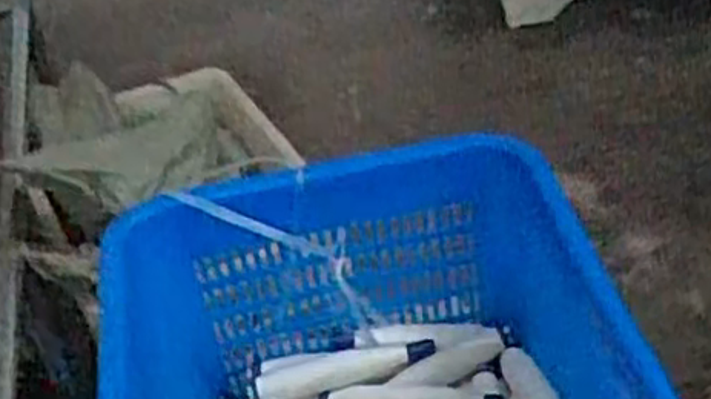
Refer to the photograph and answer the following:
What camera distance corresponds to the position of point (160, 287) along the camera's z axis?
103.6 cm

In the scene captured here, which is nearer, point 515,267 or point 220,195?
point 220,195

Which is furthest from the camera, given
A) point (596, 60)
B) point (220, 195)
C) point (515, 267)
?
point (596, 60)

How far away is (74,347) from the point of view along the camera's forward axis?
152.2 centimetres

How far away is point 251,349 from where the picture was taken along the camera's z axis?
110.4cm

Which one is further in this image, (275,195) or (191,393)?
(191,393)

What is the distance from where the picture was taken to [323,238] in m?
1.023

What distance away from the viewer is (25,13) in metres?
2.003

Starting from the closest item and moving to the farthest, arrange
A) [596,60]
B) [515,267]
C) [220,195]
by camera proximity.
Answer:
[220,195], [515,267], [596,60]

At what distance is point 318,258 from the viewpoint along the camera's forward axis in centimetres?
103.9

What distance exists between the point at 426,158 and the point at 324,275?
6.97 inches

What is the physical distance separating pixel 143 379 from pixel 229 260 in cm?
17.9

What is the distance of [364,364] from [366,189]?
0.668ft

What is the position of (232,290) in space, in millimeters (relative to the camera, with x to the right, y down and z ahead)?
(-126, 96, 1049)

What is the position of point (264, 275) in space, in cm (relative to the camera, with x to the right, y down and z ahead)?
(-9.3, 8.0, 104.5)

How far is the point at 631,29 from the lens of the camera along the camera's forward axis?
8.157 feet

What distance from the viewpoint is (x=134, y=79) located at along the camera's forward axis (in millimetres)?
2282

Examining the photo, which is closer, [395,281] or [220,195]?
[220,195]

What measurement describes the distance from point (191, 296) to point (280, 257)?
104 millimetres

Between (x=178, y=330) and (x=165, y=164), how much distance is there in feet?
1.818

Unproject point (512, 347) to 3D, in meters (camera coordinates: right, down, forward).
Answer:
(0.175, 0.166, 1.081)

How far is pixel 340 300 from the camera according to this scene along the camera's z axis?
42.61 inches

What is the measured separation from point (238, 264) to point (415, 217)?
186mm
